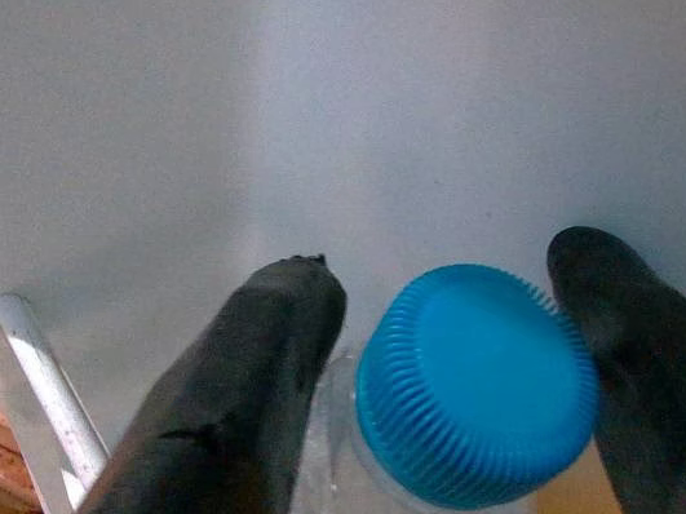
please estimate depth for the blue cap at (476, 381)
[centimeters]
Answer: It's about 7.2 centimeters away.
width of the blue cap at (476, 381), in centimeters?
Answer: Close to 3.3 centimeters.
